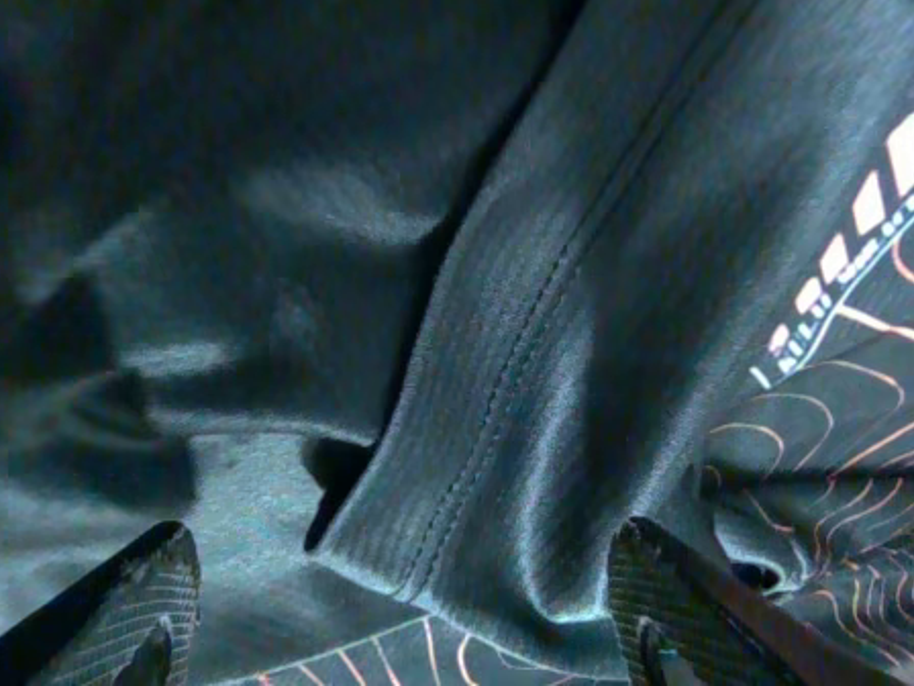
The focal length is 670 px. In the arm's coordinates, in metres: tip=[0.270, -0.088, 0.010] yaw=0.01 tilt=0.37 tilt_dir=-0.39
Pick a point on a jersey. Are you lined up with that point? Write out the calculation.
Jersey: at (502, 362)
Where the gripper would land: (379, 507)
Error right in the image ≈ 0.020 m
Error up in the image ≈ 0.021 m
Image right, in the arm's axes = (cos(yaw), sin(yaw)) = (cos(0.01), sin(0.01)) = (1.000, 0.010)
Image up, in the arm's axes = (-sin(yaw), cos(yaw)) = (-0.010, 1.000)
Move = error right * image right + error up * image up = 0.020 * (1.000, 0.010) + 0.021 * (-0.010, 1.000) = (0.020, 0.021) m
New position = tip + move = (0.270, -0.088) + (0.020, 0.021) = (0.290, -0.067) m
Distance to move = sqrt(0.020^2 + 0.021^2) = 0.029 m
Lined up (within 0.02 m)? 0.029 >= 0.02, so no
